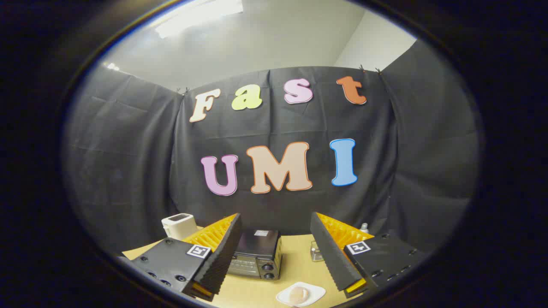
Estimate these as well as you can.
more remote of the point at (x=320, y=172) and the table @ (x=296, y=261) = point at (x=320, y=172)
the point at (x=358, y=110) depth from viewpoint (inches) = 28.2
the point at (x=356, y=140) to the table @ (x=296, y=261) dist (inches) = 31.2
nearer the camera, the point at (x=356, y=140) or the point at (x=265, y=96) = point at (x=356, y=140)
